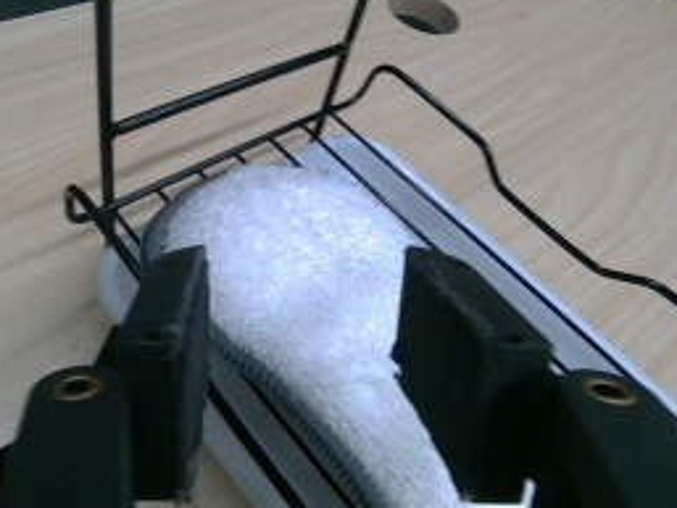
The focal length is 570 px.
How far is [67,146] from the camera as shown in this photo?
9.10 inches

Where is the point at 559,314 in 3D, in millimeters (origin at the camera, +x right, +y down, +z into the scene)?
(79, 22, 220)

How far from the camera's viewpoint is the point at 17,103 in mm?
237

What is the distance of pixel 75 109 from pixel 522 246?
21.5cm

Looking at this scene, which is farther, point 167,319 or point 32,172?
point 32,172

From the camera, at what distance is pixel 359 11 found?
0.212 m

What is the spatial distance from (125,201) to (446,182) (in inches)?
6.45

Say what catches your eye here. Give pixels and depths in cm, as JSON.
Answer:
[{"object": "rack", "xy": [541, 222], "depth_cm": 28.3}, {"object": "slipper", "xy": [317, 267], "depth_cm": 17.4}]

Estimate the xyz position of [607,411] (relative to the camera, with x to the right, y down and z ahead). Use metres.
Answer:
(0.030, 0.018, 0.069)

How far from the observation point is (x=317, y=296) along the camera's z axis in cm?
16.7

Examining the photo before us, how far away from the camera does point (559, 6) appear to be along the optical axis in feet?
1.450

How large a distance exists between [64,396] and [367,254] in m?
0.126

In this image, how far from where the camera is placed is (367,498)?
139 millimetres

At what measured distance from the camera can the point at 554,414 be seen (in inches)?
2.93

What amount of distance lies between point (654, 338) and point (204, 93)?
0.718 ft

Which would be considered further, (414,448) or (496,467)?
(414,448)

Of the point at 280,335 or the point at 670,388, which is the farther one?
the point at 670,388

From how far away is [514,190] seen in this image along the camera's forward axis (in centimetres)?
30.2
